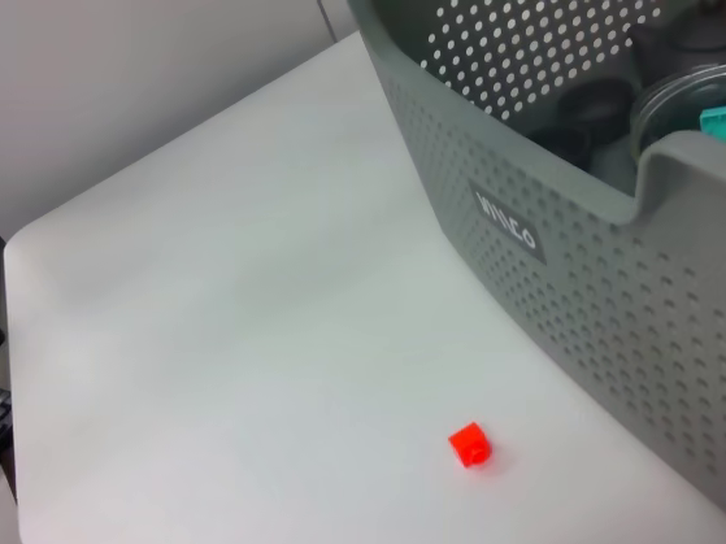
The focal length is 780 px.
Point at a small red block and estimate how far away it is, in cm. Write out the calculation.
Position in the image: (469, 442)
Edge pixels: (462, 430), (481, 462)
Span in the image = √((481 - 462)² + (462 - 430)²) = 37 px
Actual span ≈ 1.8 cm
Distance from the camera = focal length · actual span / span in the image = 780 · 1.8 / 37 = 37.9 cm
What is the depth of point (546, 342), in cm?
37.5
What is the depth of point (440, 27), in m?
0.454
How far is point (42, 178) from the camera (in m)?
0.784
